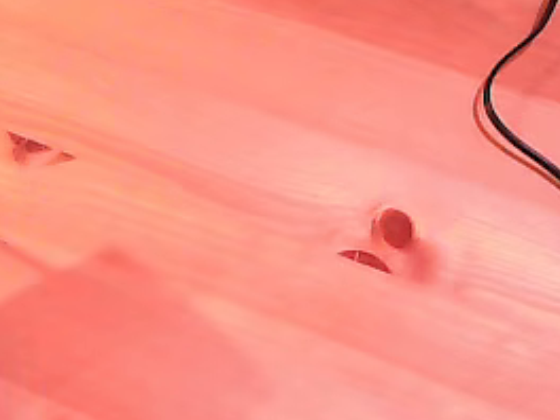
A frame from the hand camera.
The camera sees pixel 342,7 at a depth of 16.4 in.
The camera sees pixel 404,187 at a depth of 14.5 in.
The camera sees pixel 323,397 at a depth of 12.7 in.
